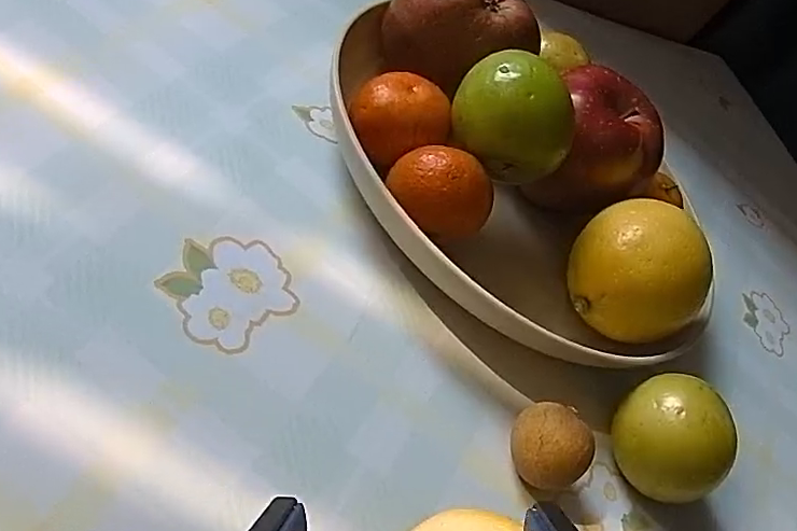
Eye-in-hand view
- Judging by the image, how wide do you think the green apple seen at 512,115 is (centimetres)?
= 4.5
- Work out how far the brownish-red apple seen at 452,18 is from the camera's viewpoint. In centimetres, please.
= 29.3
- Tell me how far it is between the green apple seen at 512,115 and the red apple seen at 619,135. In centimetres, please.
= 5.7
